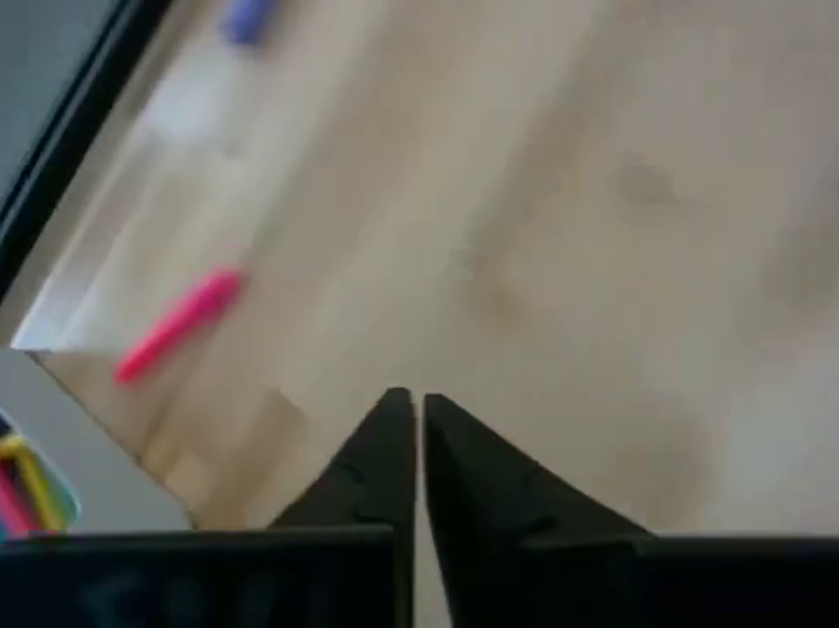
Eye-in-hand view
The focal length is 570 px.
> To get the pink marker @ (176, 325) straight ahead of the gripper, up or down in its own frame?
To aim directly at the pink marker @ (176, 325), the end effector must shift, in its own frame, down.
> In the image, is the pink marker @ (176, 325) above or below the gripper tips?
In the image, the pink marker @ (176, 325) is above the gripper tips.
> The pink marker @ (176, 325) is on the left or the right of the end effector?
Relative to my fingers, the pink marker @ (176, 325) is on my left.
